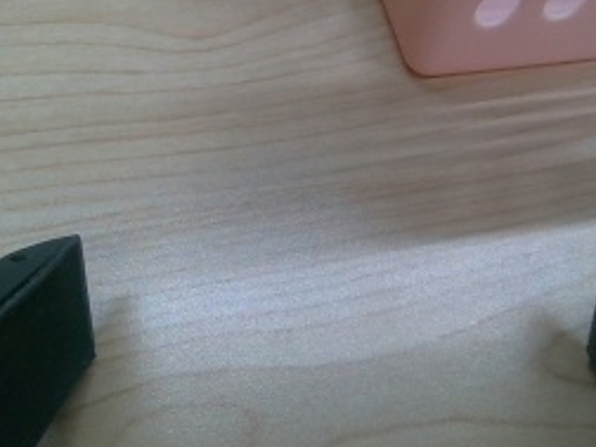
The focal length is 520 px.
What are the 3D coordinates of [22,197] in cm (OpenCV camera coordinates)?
(-8.4, -0.8, 15.5)

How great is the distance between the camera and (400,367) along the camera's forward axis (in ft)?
0.43

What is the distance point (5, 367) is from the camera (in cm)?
7.2

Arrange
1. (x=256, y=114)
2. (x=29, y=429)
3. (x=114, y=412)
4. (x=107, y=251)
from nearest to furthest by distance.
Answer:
(x=29, y=429) < (x=114, y=412) < (x=107, y=251) < (x=256, y=114)

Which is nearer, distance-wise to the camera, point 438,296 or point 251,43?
point 438,296

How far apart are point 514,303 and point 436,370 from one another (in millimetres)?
30

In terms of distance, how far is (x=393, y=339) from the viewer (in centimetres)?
13.5

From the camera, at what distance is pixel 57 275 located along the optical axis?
0.09 m

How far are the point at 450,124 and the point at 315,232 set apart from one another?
0.202 ft

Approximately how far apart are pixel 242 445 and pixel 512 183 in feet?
0.36

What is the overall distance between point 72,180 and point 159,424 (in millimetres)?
80

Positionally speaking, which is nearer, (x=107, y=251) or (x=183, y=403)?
(x=183, y=403)

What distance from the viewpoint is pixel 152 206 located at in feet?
0.51

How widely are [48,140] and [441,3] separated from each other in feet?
0.43

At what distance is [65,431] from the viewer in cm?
12.3

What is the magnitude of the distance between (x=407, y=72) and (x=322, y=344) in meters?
0.10

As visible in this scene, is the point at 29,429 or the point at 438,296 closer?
the point at 29,429

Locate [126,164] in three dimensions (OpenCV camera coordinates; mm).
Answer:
(-54, -19, 161)

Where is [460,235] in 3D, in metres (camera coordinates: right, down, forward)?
(0.047, 0.003, 0.151)

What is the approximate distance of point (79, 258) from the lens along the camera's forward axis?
0.09 metres

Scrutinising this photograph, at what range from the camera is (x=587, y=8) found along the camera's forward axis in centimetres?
16.5

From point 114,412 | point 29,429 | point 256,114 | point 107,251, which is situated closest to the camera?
point 29,429

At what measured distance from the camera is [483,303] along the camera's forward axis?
14.0 cm
